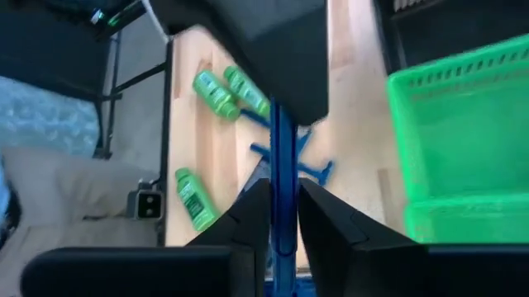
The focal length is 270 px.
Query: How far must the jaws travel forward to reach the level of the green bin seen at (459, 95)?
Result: 6.1in
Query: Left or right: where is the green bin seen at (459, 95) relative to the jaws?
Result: right
